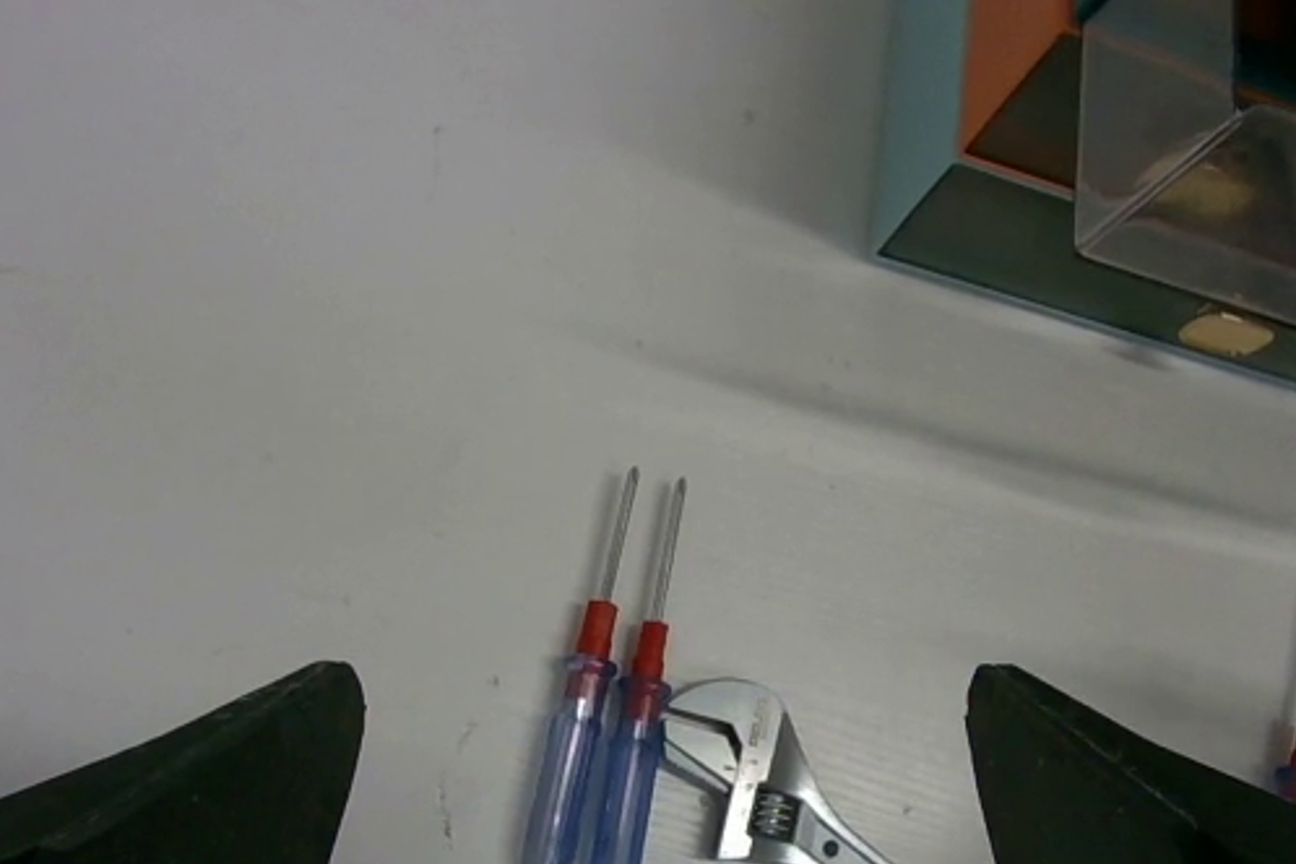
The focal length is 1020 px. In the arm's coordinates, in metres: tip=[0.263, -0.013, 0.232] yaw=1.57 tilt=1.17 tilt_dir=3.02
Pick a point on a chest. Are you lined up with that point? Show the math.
Chest: pixel (979, 92)
Going straight down, the gripper lands at: (509, 785)
Offset right in the picture ≈ 0.156 m
Offset up in the picture ≈ 0.253 m
Picture right, in the arm's axes = (cos(yaw), sin(yaw)) = (cos(1.57), sin(1.57)) = (0.001, 1.000)
Picture up, in the arm's axes = (-sin(yaw), cos(yaw)) = (-1.000, 0.001)
Move = offset right · picture right + offset up · picture up = 0.156 · (0.001, 1.000) + 0.253 · (-1.000, 0.001) = (-0.253, 0.156) m
New position = tip + move = (0.263, -0.013) + (-0.253, 0.156) = (0.010, 0.143) m
Distance to move = √((-0.253)² + 0.156²) = 0.297 m
Lined up (within 0.02 m)? 0.297 ≥ 0.02, so no
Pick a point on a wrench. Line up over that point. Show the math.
Wrench: pixel (839, 847)
Going straight down, the gripper lands at: (509, 785)
Offset right in the picture ≈ 0.125 m
Offset up in the picture ≈ -0.023 m
Picture right, in the arm's axes = (cos(yaw), sin(yaw)) = (cos(1.57), sin(1.57)) = (0.001, 1.000)
Picture up, in the arm's axes = (-sin(yaw), cos(yaw)) = (-1.000, 0.001)
Move = offset right · picture right + offset up · picture up = 0.125 · (0.001, 1.000) + (-0.023) · (-1.000, 0.001) = (0.023, 0.125) m
New position = tip + move = (0.263, -0.013) + (0.023, 0.125) = (0.286, 0.112) m
Distance to move = √(0.023² + 0.125²) = 0.127 m
Lined up before moving (within 0.02 m)? 0.127 ≥ 0.02, so no
